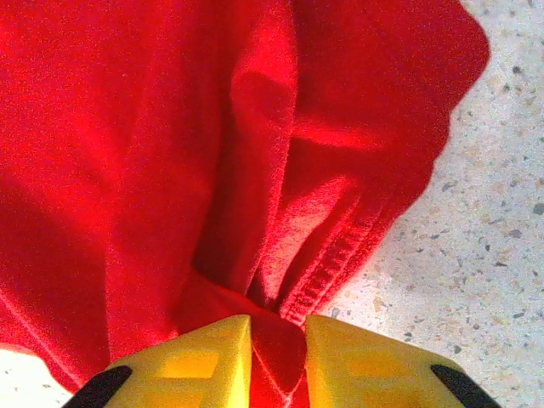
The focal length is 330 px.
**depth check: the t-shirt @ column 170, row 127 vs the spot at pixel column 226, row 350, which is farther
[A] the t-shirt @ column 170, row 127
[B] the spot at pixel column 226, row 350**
A

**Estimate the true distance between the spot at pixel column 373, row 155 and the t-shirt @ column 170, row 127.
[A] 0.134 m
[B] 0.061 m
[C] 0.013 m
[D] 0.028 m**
B

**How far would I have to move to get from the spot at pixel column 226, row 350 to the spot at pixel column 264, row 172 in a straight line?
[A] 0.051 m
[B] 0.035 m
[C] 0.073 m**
A

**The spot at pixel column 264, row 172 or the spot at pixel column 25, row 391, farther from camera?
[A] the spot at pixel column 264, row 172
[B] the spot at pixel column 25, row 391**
B

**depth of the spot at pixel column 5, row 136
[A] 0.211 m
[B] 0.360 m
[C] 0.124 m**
C

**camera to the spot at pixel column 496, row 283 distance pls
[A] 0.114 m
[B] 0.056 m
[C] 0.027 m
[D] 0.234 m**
A

